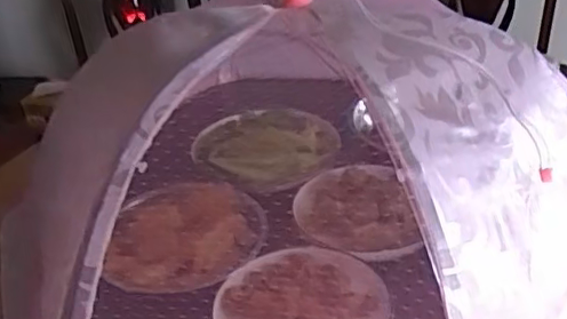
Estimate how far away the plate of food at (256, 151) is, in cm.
88.6
